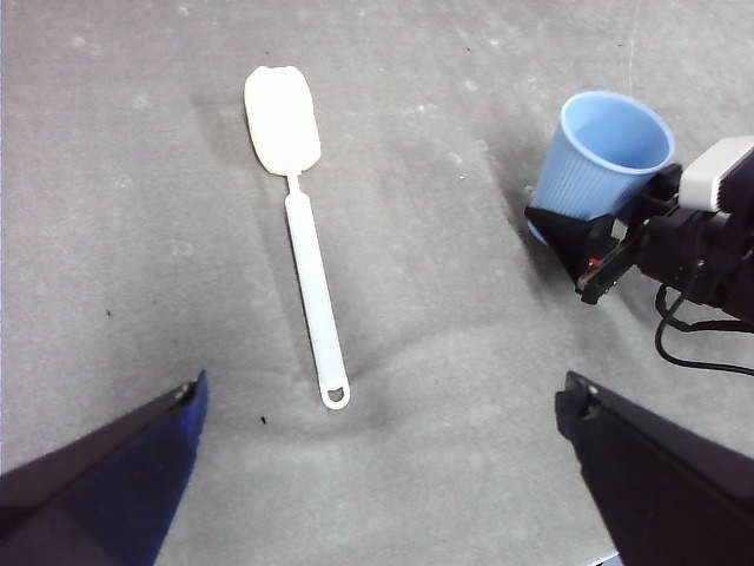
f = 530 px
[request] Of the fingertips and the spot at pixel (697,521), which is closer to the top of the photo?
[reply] the fingertips
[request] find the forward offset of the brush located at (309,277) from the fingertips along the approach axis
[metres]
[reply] ~0.245 m
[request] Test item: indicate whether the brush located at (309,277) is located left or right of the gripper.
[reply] left
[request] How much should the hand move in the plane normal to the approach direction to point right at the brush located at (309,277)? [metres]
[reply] left by 0.055 m; down by 0.058 m
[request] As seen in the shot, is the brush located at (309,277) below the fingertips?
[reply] no
